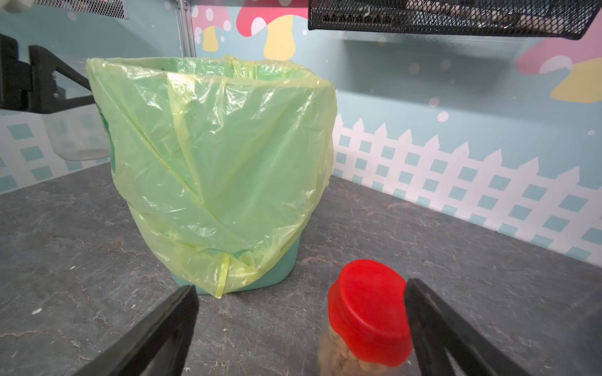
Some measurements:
From the fingertips, the nearer of the red lid and the green-bagged bin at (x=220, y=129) is the red lid.
